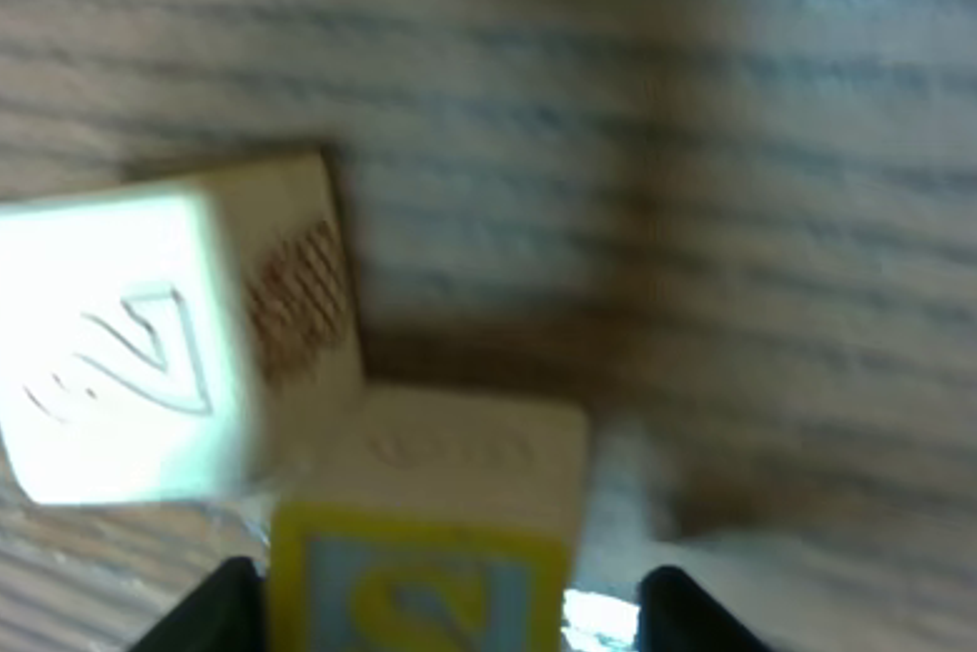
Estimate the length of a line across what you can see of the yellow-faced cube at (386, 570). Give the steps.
True size ≈ 2.8 cm
Edges: (274, 560), (563, 588)
Size in pixels = √((563 − 274)² + (588 − 560)²) = 290 px
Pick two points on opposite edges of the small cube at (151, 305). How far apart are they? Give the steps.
True size ≈ 3.1 cm
Edges: (131, 186), (185, 498)
Size in pixels = √((185 − 131)² + (498 − 186)²) = 317 px
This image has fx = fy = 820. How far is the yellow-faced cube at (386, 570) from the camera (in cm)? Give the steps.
Depth = focal length × true size ÷ size in pixels = 820 × 2.8 ÷ 290 = 7.9 cm
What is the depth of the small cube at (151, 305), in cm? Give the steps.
Depth = focal length × true size ÷ size in pixels = 820 × 3.1 ÷ 317 = 8.0 cm
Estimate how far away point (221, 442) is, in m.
0.080
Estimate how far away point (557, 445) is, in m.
0.094
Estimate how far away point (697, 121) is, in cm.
9.2
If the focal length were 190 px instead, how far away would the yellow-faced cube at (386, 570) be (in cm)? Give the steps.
Depth = focal length × true size ÷ size in pixels = 190 × 2.8 ÷ 290 = 1.8 cm
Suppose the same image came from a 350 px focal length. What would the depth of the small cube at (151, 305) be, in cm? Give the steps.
Depth = focal length × true size ÷ size in pixels = 350 × 3.1 ÷ 317 = 3.4 cm
